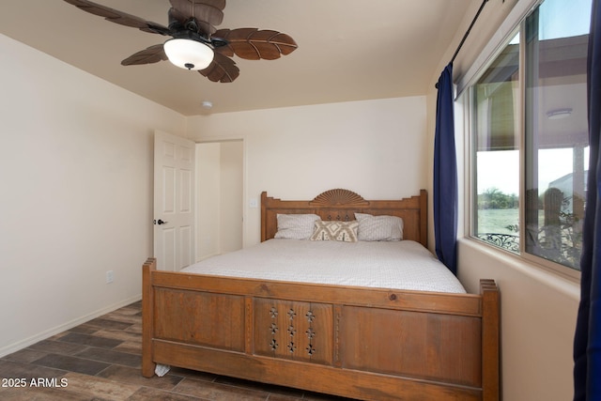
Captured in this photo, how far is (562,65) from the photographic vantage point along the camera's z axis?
0.99m

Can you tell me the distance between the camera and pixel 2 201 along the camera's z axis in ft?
6.75

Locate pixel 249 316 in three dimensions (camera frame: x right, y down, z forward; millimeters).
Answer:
(-304, 685, 1626)

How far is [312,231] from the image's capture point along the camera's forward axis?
3234 mm

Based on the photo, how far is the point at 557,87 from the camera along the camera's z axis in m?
1.03

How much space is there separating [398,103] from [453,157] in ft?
5.05

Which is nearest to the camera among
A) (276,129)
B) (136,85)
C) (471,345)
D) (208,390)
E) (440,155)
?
(471,345)

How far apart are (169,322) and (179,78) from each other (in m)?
2.29

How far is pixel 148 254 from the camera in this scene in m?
3.40

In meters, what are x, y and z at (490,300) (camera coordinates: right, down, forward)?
(0.90, 0.48, 1.30)

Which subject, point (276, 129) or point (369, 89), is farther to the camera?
point (276, 129)

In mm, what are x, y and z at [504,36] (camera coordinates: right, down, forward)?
(1041, -838, 1397)

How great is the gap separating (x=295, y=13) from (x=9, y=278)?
287 cm

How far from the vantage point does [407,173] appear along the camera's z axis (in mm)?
3295

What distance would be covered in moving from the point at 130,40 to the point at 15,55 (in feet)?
3.00

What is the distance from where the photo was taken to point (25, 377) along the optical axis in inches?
71.4

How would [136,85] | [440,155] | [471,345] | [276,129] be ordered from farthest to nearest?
1. [276,129]
2. [136,85]
3. [440,155]
4. [471,345]

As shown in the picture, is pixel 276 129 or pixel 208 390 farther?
pixel 276 129

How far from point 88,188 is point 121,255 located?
32.2 inches

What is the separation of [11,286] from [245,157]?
2.56m

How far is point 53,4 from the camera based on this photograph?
1.73m

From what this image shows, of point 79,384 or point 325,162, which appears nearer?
point 79,384

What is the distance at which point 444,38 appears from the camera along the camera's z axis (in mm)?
2113
